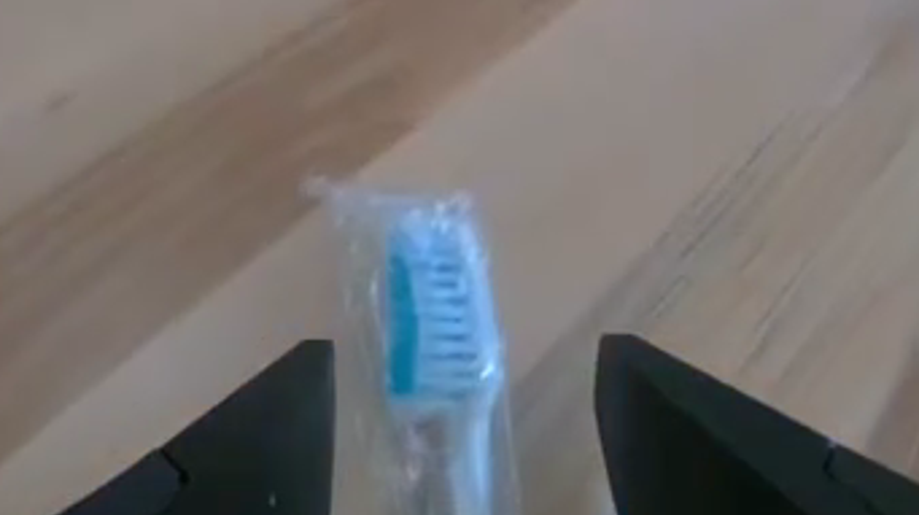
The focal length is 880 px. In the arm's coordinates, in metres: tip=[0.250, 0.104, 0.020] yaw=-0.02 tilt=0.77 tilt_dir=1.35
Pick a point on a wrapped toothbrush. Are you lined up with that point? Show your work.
Wrapped toothbrush: at (432, 322)
Where the gripper would land if lowered vertically: (432, 398)
Gap right in the image ≈ 0.000 m
Gap up in the image ≈ 0.012 m
Image right, in the arm's axes = (cos(yaw), sin(yaw)) = (cos(-0.02), sin(-0.02)) = (1.000, -0.020)
Image up, in the arm's axes = (-sin(yaw), cos(yaw)) = (0.020, 1.000)
Move = gap right · image right + gap up · image up = 0.000 · (1.000, -0.020) + 0.012 · (0.020, 1.000) = (0.000, 0.012) m
New position = tip + move = (0.250, 0.104) + (0.000, 0.012) = (0.250, 0.116) m
Length of the move = √(0.000² + 0.012²) = 0.012 m
Lined up (within 0.02 m)? 0.012 < 0.02, so yes
